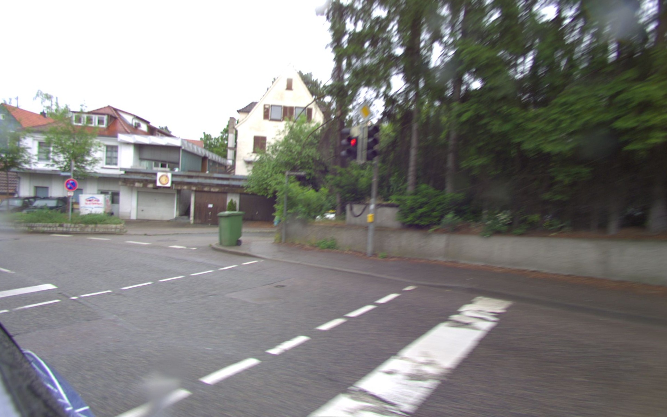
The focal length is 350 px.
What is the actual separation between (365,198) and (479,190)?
133 inches

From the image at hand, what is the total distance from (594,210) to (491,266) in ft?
6.86

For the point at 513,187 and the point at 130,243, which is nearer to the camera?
the point at 513,187

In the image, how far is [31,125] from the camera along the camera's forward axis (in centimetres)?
4199

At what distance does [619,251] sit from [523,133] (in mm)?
2517

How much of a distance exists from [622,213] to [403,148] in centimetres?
547

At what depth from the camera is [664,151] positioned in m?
5.83

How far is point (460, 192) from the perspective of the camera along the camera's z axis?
9055mm

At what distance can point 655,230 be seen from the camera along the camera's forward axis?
6.03 metres

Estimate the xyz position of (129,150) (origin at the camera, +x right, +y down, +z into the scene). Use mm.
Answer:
(-16232, -4459, 28311)

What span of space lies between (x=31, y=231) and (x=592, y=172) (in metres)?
22.1

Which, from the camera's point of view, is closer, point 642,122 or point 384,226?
point 642,122

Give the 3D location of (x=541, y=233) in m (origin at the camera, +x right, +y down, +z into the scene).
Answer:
(4.40, 0.53, 7.17)

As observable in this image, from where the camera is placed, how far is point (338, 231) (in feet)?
33.3

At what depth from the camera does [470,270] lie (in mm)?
7217

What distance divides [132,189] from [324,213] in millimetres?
21352

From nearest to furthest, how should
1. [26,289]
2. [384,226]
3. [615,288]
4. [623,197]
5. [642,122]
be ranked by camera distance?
[642,122] → [615,288] → [623,197] → [26,289] → [384,226]

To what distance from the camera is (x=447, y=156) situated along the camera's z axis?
360 inches

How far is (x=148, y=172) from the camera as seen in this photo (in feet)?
97.5

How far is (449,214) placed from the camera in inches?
330

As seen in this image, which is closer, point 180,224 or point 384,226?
point 384,226

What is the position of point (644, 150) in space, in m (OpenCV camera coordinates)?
(4.79, -0.84, 5.24)

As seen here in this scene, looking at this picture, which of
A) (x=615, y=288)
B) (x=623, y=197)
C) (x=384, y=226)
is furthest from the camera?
(x=384, y=226)
